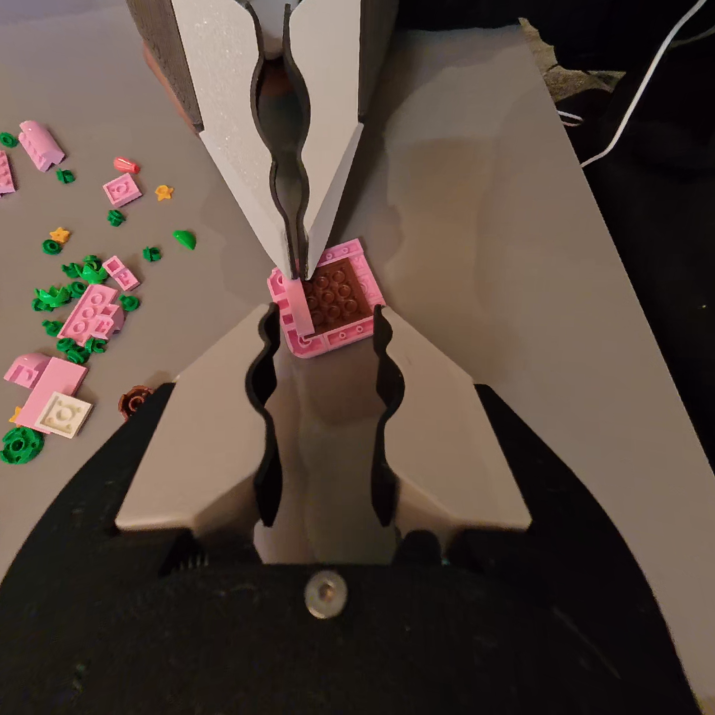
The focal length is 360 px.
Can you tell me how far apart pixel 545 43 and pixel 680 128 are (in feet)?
0.452

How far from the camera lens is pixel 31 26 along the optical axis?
0.239 m

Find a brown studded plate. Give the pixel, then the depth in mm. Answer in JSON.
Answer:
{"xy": [333, 295], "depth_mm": 166}

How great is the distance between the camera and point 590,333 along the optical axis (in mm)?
169

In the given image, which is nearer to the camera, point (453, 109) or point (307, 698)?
point (307, 698)

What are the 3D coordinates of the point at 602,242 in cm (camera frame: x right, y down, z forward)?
(11.7, -5.6, 18.2)

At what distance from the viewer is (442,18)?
0.221 m

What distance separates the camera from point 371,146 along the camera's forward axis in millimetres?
203

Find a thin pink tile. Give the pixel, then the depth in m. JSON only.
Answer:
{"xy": [301, 304], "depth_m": 0.163}

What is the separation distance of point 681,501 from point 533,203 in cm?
14.3

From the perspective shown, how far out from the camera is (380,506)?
0.082 m

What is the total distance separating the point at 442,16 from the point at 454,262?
167mm

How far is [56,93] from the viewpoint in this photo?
0.219 metres

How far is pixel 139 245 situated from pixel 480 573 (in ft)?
0.679

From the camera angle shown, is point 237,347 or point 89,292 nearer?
point 237,347

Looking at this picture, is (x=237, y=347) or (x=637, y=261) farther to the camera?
(x=637, y=261)

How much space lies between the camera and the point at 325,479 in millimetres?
151

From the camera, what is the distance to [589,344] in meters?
0.168

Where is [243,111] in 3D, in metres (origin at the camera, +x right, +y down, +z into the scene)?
(-0.041, -0.087, 0.123)

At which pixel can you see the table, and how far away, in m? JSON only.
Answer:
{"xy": [462, 193], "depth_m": 0.192}
